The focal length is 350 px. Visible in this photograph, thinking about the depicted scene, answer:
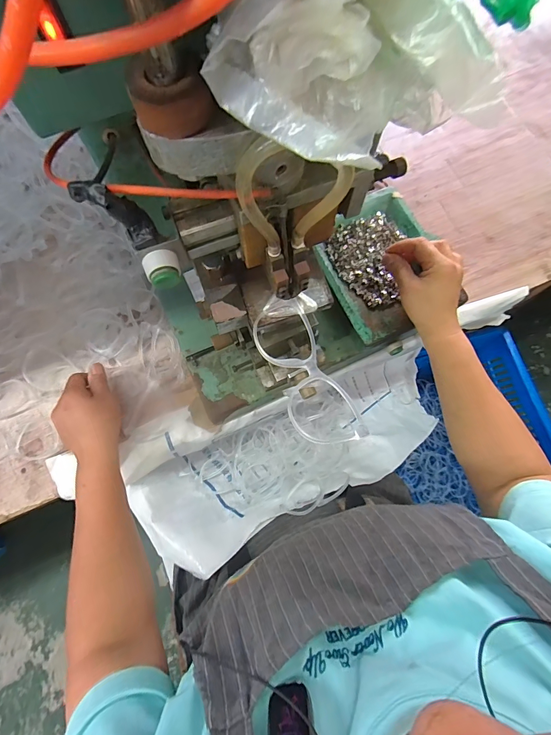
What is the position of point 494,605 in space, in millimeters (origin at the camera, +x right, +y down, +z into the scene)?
(142, 154, 228)

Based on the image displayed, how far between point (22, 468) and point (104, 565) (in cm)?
20.6

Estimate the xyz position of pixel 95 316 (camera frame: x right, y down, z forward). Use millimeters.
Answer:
(-254, -72, 498)

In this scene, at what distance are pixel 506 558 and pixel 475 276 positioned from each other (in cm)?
41.6

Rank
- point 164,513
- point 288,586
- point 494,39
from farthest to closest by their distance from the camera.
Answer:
1. point 494,39
2. point 164,513
3. point 288,586

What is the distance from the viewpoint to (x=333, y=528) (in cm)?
31.7

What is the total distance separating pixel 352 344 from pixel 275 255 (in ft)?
0.739

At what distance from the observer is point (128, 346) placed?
490mm

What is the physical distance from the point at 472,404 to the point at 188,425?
0.341 meters

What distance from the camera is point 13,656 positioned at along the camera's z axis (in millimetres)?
1038

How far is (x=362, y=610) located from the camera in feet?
0.809

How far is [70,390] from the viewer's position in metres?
0.413

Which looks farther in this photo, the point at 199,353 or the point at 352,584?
the point at 199,353

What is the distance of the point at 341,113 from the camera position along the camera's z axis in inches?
4.93

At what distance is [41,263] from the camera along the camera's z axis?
0.478 m

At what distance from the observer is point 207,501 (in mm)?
531

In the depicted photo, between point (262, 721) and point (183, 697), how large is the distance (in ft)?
0.179

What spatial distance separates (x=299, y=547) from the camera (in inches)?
12.08

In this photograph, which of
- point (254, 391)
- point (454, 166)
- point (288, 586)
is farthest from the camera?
point (454, 166)

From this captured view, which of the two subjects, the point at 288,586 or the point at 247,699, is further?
the point at 288,586

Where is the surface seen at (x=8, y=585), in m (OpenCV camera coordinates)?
(-0.823, 0.671, 1.086)

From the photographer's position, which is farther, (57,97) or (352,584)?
(352,584)

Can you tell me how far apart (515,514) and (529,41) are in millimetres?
827
